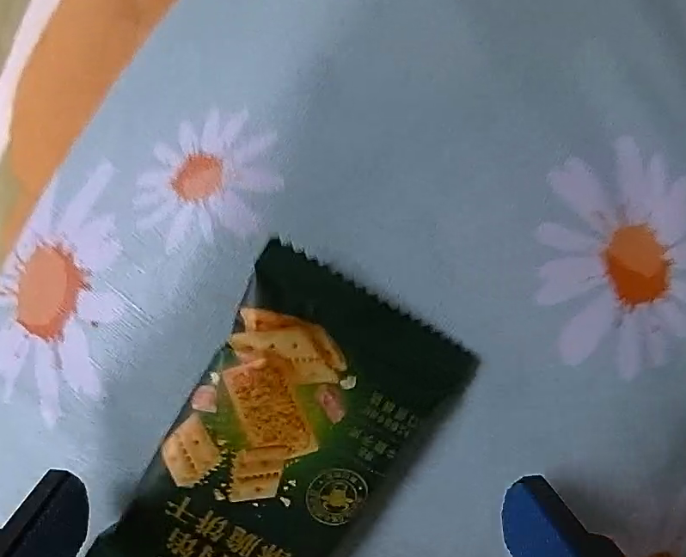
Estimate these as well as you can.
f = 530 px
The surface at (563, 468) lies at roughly 4.8 in from the camera.
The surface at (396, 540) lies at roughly 4.7 in from the camera.
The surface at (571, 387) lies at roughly 4.8 in from the camera.
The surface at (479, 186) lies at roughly 4.8 in from the camera.
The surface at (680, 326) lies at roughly 4.8 in from the camera.
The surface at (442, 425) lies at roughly 4.7 in from the camera.
